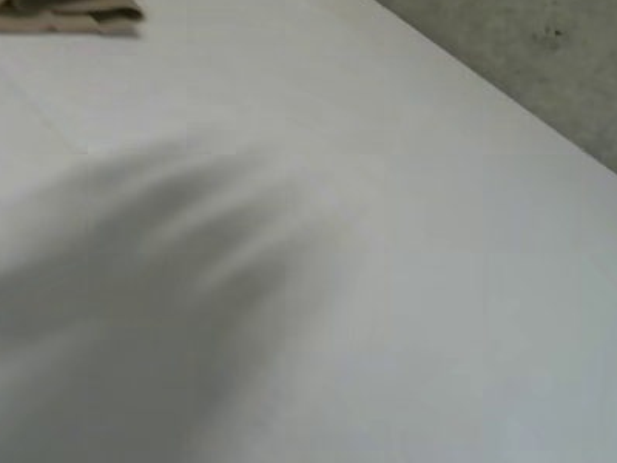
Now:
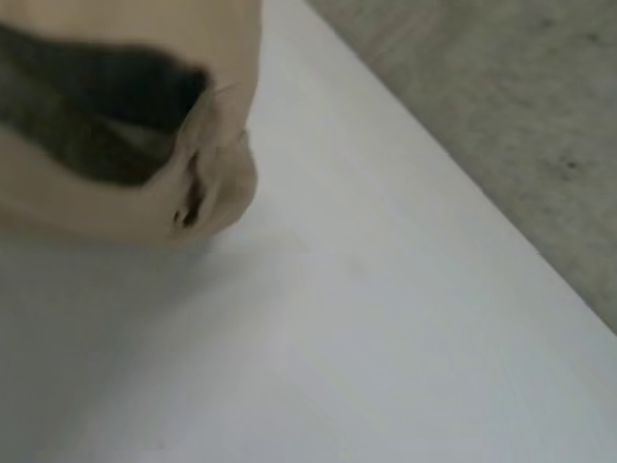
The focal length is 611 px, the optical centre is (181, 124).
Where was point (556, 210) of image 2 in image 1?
[550, 78]
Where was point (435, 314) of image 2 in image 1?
[454, 183]
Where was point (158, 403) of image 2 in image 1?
[226, 282]
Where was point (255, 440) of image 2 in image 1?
[314, 300]
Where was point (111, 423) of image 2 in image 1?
[192, 301]
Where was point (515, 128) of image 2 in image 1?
[500, 11]
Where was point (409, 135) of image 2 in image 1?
[403, 37]
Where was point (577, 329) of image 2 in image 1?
[586, 178]
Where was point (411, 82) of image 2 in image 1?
out of view
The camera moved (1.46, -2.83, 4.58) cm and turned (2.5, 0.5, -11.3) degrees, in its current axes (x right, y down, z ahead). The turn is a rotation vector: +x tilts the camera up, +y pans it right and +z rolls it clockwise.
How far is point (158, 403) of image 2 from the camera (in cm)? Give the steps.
Match in image 1: (226, 282)
Lens distortion: small
With the camera's turn undone = (226, 282) rotated by (-2.5, -0.5, 11.3) degrees = (186, 316)
Parallax in y = 316 − 403 = -87 px
Pixels from centre = 316 − 124 = 192 px
Depth = (focal length × move down − pixels from centre × move ahead) ÷ parallax = (611 × (-2.83) − 192 × 4.58) ÷ (-87) = (-1729.13 − 879.36) ÷ (-87) = -2608.49 ÷ (-87) = 30.0 cm
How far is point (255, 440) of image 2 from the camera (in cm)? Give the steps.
Match in image 1: (314, 300)
Lens distortion: small
With the camera's turn undone = (314, 300) rotated by (-2.5, -0.5, 11.3) degrees = (270, 351)
Parallax in y = 351 − 440 = -89 px
Pixels from centre = 351 − 124 = 227 px
Depth = (focal length × move down − pixels from centre × move ahead) ÷ parallax = (611 × (-2.83) − 227 × 4.58) ÷ (-89) = (-1729.13 − 1039.66) ÷ (-89) = -2768.79 ÷ (-89) = 31.1 cm
